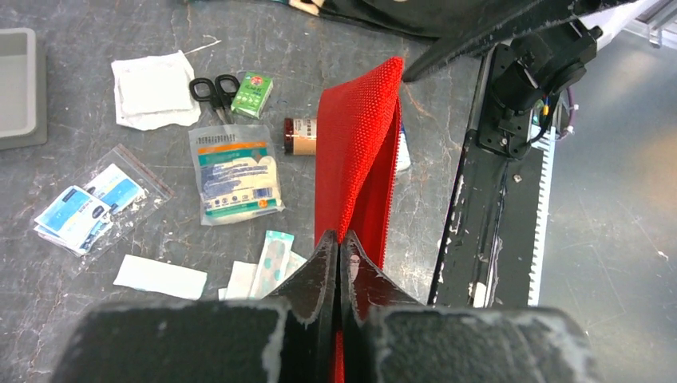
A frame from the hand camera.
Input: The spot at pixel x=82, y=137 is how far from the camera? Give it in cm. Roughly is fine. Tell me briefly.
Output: The range from the camera to the spot at pixel x=82, y=137 is 40 centimetres.
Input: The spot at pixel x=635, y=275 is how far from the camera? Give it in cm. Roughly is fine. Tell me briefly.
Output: The range from the camera to the spot at pixel x=635, y=275 is 45 centimetres.
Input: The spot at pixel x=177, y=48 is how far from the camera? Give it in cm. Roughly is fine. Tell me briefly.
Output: The range from the camera to the spot at pixel x=177, y=48 is 46 centimetres.
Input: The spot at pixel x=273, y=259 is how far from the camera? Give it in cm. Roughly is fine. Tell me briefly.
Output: The range from the camera to the spot at pixel x=273, y=259 is 38 centimetres.
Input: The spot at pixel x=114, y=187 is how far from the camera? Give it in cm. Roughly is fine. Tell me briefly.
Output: The range from the camera to the spot at pixel x=114, y=187 is 38 centimetres.
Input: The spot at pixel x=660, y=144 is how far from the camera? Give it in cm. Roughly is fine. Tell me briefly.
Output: The range from the camera to the spot at pixel x=660, y=144 is 54 centimetres.
